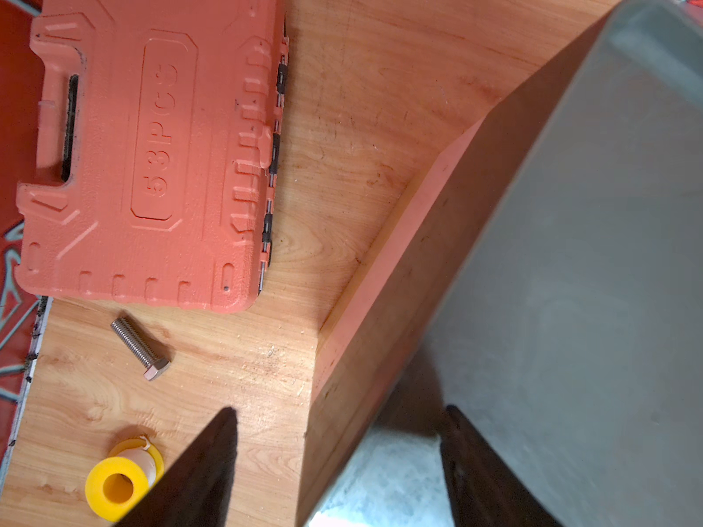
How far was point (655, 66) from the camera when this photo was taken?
9.9 centimetres

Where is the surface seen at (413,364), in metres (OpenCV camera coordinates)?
(0.019, 0.030, 0.095)

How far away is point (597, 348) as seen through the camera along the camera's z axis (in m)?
0.102

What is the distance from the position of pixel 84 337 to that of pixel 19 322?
0.191ft

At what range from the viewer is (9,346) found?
267 mm

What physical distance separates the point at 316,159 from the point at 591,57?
0.229m

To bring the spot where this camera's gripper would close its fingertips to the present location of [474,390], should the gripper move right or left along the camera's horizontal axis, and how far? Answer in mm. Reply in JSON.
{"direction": "right", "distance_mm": 44}

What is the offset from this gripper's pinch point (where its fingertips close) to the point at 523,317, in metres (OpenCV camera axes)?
(0.060, -0.032, 0.002)

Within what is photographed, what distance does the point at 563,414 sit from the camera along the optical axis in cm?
10.2

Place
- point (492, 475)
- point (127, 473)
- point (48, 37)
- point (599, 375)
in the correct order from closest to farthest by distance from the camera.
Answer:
point (492, 475) → point (599, 375) → point (48, 37) → point (127, 473)

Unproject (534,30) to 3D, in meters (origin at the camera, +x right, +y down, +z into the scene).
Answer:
(0.187, -0.226, 0.309)

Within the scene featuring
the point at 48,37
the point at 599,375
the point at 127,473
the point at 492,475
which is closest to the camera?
the point at 492,475

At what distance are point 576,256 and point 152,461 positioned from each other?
0.379 m

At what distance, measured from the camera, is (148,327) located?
287 mm

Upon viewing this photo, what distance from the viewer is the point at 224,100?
8.99 inches

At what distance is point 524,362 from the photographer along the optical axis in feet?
0.327

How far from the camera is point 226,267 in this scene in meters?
0.234

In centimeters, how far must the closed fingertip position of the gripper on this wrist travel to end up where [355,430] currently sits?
0.6

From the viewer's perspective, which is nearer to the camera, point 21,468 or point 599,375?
point 599,375

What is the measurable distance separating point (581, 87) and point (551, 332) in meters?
0.075

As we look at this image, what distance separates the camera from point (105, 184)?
0.226 meters

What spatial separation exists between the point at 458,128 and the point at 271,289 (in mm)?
245

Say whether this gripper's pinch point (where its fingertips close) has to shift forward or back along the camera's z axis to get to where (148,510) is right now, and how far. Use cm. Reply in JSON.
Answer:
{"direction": "back", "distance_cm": 3.8}

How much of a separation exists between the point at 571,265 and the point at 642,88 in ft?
0.192

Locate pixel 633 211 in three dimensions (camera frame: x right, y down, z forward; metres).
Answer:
(0.092, -0.016, 0.101)

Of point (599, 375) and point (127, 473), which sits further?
point (127, 473)

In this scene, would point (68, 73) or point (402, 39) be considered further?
point (402, 39)
